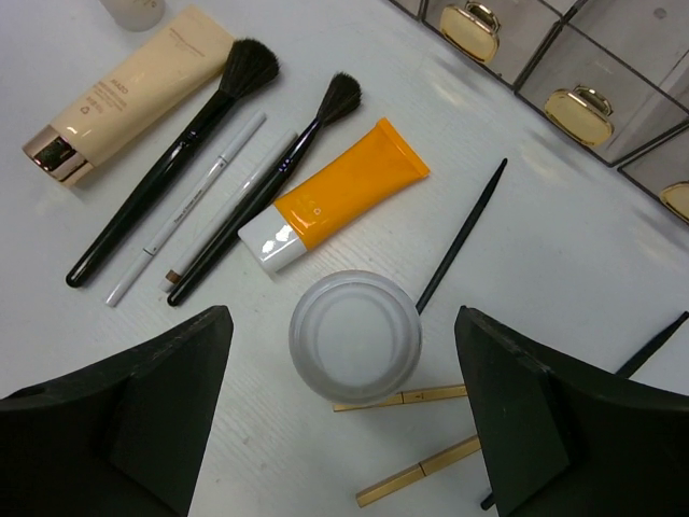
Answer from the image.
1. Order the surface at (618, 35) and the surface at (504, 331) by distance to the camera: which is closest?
The surface at (504, 331)
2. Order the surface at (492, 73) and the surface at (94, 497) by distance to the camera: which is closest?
The surface at (94, 497)
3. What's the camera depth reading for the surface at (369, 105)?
27.5 cm
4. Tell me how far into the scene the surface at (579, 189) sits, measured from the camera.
26.2 cm
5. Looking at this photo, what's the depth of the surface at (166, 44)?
27.0 cm
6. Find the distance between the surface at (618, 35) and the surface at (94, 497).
36.2 cm
